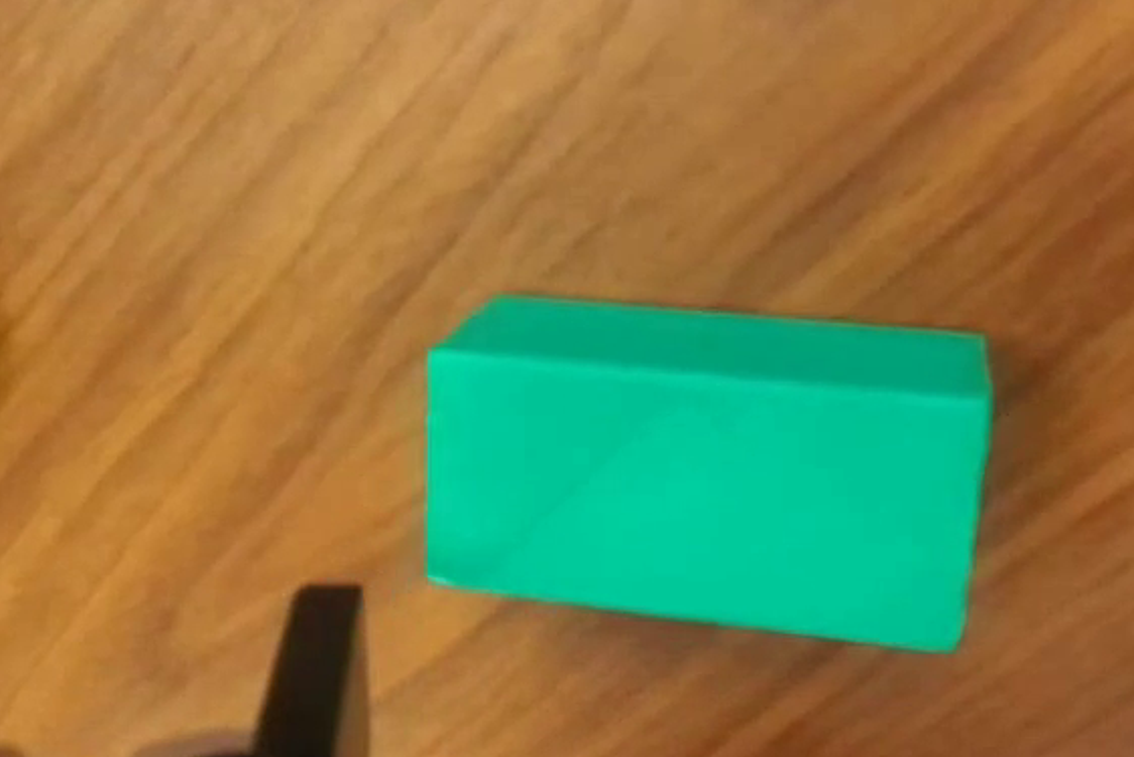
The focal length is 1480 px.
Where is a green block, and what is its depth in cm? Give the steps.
Position in the image: (699, 467)
Opposite edges: (429, 448), (978, 494)
Apparent size = sqrt((978 - 429)^2 + (494 - 448)^2) = 551 px
Physical size ≈ 6.4 cm
Distance = focal length * physical size / apparent size = 1480 * 6.4 / 551 = 17.2 cm
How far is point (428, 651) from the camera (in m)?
0.222
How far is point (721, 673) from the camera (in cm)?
21.0
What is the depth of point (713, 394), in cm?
16.8
